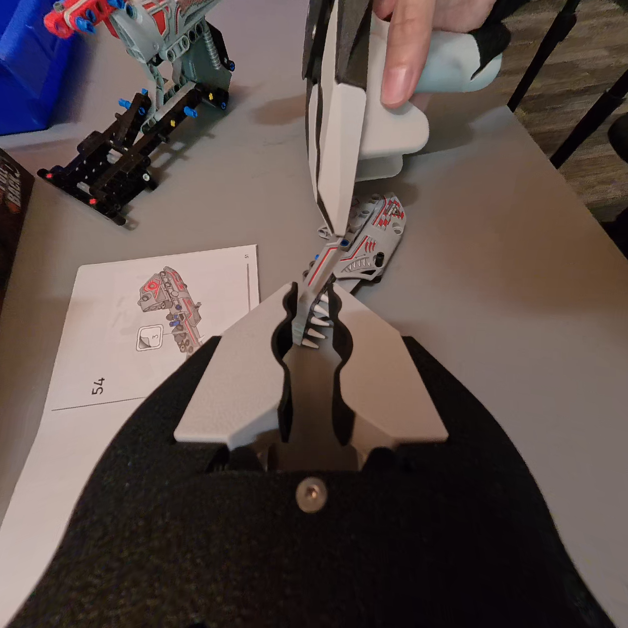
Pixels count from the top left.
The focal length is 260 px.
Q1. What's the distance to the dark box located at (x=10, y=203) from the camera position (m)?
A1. 0.198

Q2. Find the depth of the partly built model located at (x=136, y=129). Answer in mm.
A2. 206

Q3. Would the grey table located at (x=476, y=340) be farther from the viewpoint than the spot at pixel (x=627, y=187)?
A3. no

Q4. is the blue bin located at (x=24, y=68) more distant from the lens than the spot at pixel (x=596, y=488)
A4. yes

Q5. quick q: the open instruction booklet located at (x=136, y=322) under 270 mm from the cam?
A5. yes

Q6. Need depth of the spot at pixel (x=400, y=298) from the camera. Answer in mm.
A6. 175

